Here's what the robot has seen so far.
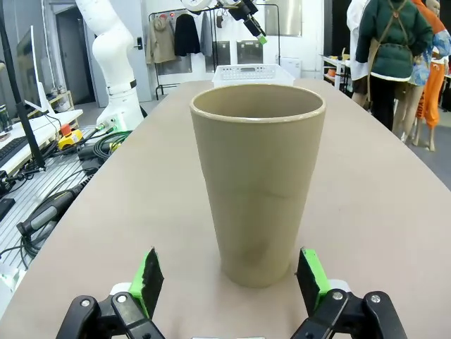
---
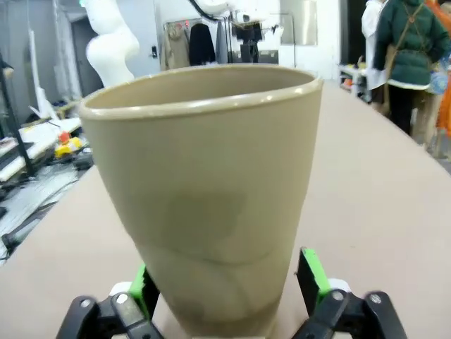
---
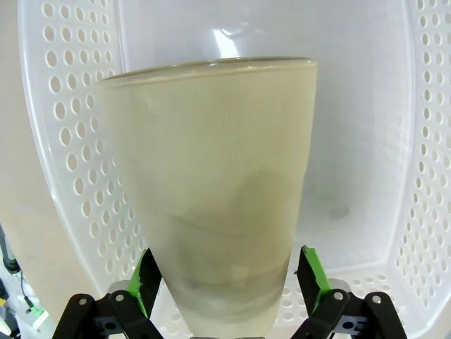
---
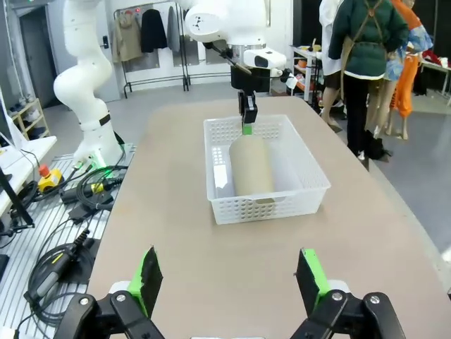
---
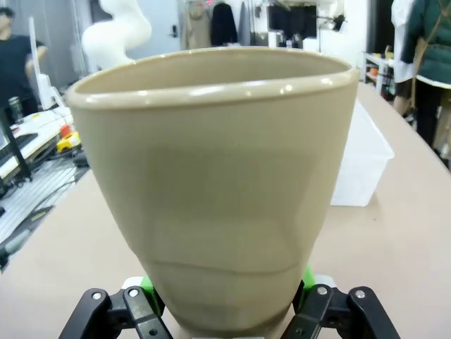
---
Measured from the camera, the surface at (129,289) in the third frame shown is 0.096 m away.
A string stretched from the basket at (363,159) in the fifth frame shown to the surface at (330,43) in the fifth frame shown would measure 3.732 m.
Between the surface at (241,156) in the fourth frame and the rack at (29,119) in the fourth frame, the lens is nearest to the surface at (241,156) in the fourth frame.
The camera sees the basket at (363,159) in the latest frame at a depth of 0.221 m.
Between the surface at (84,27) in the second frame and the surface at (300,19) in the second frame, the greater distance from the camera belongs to the surface at (84,27) in the second frame.
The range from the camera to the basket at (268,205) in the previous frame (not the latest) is 0.433 m.
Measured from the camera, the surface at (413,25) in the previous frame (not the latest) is 1.300 m away.
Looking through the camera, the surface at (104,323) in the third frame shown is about 0.083 m away.
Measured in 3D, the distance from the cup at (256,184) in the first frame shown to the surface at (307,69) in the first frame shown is 4.116 m.
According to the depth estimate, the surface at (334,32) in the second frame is 3.191 m from the camera.
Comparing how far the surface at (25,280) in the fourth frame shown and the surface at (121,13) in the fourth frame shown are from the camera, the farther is the surface at (121,13) in the fourth frame shown.
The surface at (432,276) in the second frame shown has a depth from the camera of 0.160 m.
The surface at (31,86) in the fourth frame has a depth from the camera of 3.661 m.
